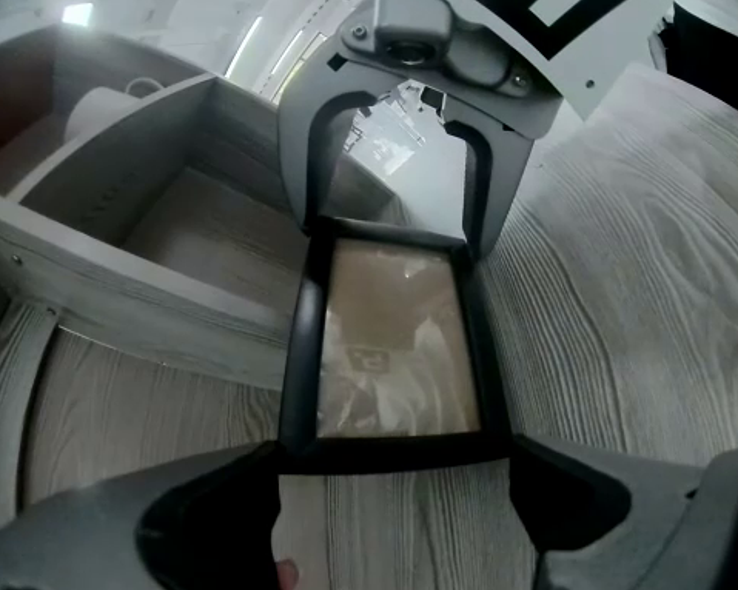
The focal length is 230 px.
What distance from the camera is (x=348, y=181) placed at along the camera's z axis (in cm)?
31.1

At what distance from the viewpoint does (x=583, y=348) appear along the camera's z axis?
0.087 metres

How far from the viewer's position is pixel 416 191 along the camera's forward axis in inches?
11.38

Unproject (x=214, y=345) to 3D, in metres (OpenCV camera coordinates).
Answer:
(-0.099, 0.030, 0.135)

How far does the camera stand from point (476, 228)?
137 millimetres

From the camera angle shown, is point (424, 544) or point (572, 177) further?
point (572, 177)

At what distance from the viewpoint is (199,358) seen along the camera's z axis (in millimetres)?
154

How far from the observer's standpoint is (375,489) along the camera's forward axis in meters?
0.150

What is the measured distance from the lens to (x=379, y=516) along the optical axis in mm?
133

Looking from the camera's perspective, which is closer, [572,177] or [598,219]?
[598,219]

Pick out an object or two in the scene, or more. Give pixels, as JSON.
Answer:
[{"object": "wooden desk", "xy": [670, 278]}]

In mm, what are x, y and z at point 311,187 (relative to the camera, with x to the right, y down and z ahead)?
(-34, -64, 133)

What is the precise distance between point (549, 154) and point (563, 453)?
211 mm

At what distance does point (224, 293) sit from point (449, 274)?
12.6cm

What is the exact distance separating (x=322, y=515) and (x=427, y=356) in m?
0.218

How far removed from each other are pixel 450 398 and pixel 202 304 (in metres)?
0.129

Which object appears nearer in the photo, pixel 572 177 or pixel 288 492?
pixel 572 177

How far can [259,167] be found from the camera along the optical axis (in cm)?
29.2
